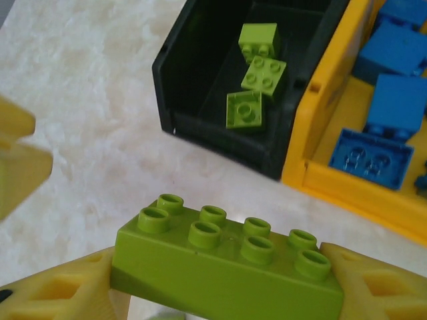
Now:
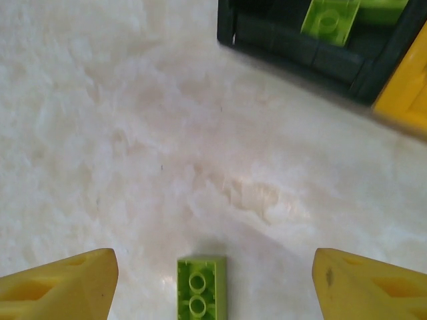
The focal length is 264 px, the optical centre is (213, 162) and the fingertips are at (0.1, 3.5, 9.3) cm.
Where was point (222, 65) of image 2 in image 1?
[172, 144]
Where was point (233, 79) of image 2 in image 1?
[181, 155]
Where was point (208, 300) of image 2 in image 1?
out of view
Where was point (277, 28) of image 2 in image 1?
[203, 122]
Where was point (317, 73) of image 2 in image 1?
[238, 157]
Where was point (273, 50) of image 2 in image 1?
[203, 139]
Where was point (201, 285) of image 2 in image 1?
out of view
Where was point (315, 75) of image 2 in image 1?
[236, 157]
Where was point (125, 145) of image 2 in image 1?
[96, 217]
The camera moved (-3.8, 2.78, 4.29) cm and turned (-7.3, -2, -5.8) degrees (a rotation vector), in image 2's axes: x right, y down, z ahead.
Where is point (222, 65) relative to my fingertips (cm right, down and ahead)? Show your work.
Match in image 1: (172, 144)
Lens distortion: small
Corrected for the turn = (172, 144) rotated by (7.3, 2, 5.8) degrees = (185, 106)
Shift in y = 106 − 65 = 41 px
Pixels from centre = 106 − 162 = -56 px
Depth = (focal length × move down − pixels from centre × move ahead) ÷ shift = (264 × 2.78 − (-56) × 4.29) ÷ 41 = (733.92 − (-240.24)) ÷ 41 = 974.16 ÷ 41 = 23.8 cm
Right of the camera ≈ 0.8 cm
Down from the camera ≈ -8.9 cm
From the fingertips = (right, down, depth) − fingertips = (0.8, -8.9, 23.8) − (0.1, 3.5, 9.3) = (0.7, -12.4, 14.5) cm
If I closed now, would that point be between the fingertips? no
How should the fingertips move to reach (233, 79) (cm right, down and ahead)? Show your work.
Match in image 1: (181, 155)
Lens distortion: small
Corrected for the turn = (181, 155) rotated by (7.3, 2, 5.8) degrees = (193, 118)
Shift in x = 193 − 233 = -40 px
Pixels from centre = 193 − 213 = -20 px
Depth = (focal length × move right − pixels from centre × move ahead) ÷ shift = (264 × (-3.8) − (-20) × 4.29) ÷ (-40) = (-1003.2 − (-85.8)) ÷ (-40) = -917.4 ÷ (-40) = 22.9 cm
Right of the camera = (x − centre x) × depth ÷ focal length = (233 − 213) × 22.9 ÷ 264 = 1.7 cm
Down from the camera = (y − centre y) × depth ÷ focal length = (79 − 162) × 22.9 ÷ 264 = -7.2 cm
From the fingertips = (right, down, depth) − fingertips = (1.7, -7.2, 22.9) − (0.1, 3.5, 9.3) = (1.6, -10.7, 13.6) cm
If I closed now, would that point be between the fingertips? no
